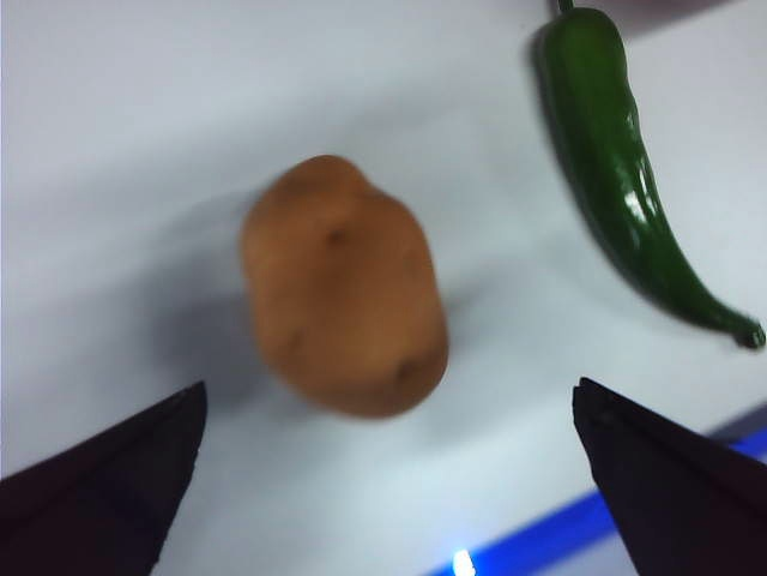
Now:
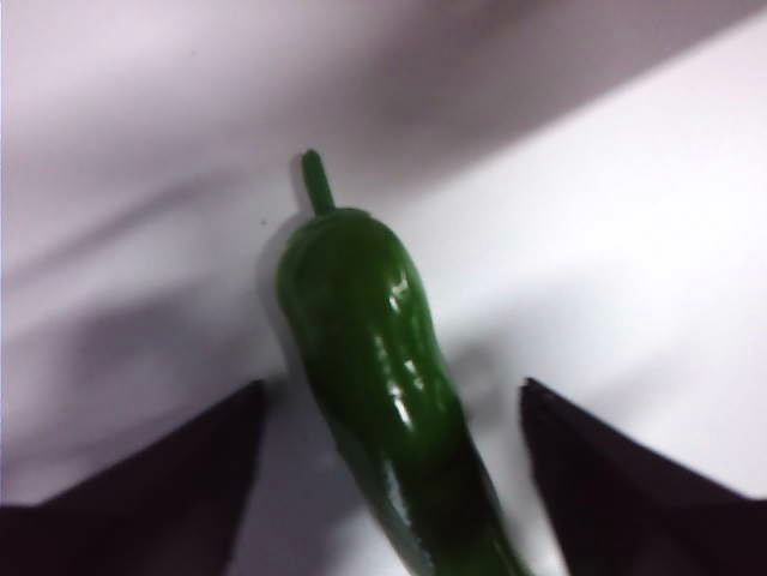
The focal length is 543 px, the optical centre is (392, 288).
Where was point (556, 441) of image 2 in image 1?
on the gripper
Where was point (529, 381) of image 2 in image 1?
on the gripper
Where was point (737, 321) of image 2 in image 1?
out of view
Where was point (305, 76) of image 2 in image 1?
out of view
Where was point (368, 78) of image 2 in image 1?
out of view
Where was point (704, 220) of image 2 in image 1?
out of view
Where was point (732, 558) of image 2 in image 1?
on the gripper
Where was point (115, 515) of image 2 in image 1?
on the gripper
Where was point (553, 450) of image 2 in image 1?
on the gripper
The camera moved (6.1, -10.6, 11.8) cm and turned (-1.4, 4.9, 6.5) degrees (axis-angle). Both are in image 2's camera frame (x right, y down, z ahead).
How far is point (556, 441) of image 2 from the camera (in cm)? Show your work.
In image 1: it moves with the camera, so can't triangulate
Depth by eye ≈ 10.8 cm
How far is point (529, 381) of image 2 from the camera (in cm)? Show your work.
In image 1: it moves with the camera, so can't triangulate
Depth by eye ≈ 12.9 cm
